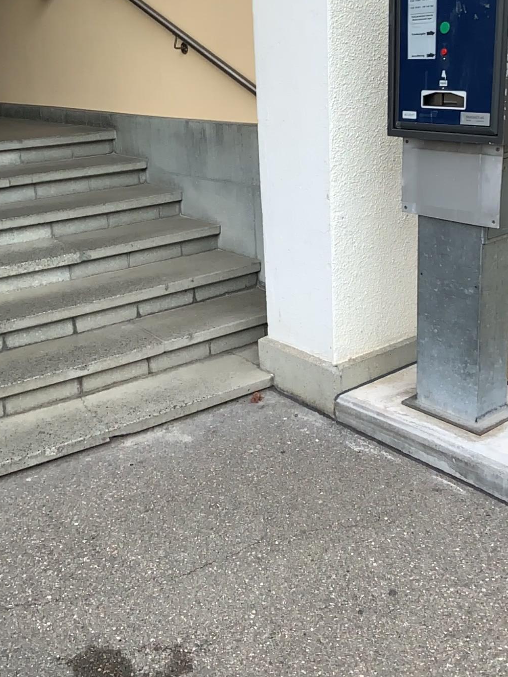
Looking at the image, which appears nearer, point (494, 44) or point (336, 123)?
point (494, 44)

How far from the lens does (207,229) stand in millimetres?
4201

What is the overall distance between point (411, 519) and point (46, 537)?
1.12 m

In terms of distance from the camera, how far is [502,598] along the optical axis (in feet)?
7.12

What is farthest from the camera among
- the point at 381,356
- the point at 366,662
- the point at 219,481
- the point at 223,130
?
the point at 223,130

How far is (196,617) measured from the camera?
2171 mm

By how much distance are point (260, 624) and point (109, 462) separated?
97 cm

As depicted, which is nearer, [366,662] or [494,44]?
[366,662]

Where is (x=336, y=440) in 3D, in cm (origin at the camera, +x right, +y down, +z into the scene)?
(30, 37, 299)

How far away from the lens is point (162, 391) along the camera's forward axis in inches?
129

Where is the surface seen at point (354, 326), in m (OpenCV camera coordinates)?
(0.39, -0.04, 3.08)

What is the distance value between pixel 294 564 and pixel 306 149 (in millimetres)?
1449

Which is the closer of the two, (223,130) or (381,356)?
(381,356)

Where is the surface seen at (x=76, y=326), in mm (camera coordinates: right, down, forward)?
(-767, -52, 3493)

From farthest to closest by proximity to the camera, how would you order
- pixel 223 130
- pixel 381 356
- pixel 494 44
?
pixel 223 130 > pixel 381 356 > pixel 494 44

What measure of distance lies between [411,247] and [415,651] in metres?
1.57

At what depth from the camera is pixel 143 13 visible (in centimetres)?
430

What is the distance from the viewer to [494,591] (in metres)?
2.20

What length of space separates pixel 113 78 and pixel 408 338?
2.52m

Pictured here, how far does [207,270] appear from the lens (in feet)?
13.0

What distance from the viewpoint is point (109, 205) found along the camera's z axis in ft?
13.8

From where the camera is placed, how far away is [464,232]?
8.44ft

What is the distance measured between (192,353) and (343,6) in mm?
1562
